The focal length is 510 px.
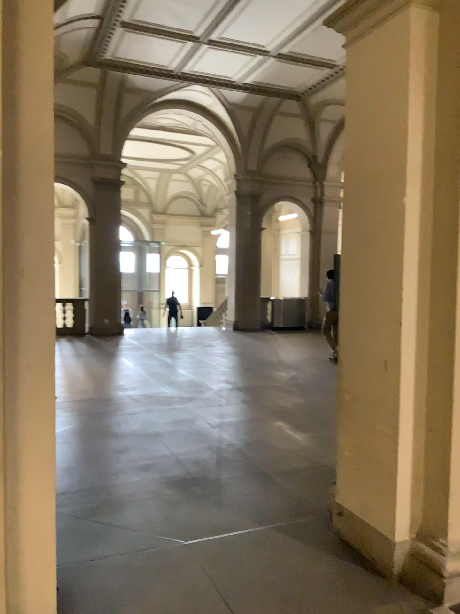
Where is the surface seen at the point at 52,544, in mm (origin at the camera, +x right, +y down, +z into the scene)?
(-733, 1014, 2133)

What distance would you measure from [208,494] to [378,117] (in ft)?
9.22

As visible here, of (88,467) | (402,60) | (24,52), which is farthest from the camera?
(88,467)

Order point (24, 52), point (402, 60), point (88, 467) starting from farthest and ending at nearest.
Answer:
point (88, 467) → point (402, 60) → point (24, 52)

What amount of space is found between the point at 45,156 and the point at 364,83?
1930 mm

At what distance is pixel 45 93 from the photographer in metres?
1.97

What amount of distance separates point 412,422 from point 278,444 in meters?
2.35

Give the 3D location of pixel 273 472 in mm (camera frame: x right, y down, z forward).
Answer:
(364, 1420, 4238)

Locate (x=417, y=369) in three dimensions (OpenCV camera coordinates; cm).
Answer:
(102, 37, 278)

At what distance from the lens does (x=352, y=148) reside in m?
3.05

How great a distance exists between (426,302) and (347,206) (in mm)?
760

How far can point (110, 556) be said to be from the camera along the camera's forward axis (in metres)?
2.95

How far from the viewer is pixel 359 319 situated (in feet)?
9.84

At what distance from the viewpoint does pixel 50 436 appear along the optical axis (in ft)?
6.63

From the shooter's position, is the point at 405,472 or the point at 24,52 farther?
the point at 405,472

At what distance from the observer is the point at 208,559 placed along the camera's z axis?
9.68 ft

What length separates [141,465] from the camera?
14.3 ft

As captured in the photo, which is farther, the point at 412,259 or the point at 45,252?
the point at 412,259

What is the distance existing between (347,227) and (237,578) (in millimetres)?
2079

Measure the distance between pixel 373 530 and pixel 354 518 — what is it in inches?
6.5

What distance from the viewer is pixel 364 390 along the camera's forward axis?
2984 millimetres

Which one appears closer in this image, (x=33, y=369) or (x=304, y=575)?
(x=33, y=369)

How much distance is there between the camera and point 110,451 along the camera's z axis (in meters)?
4.70
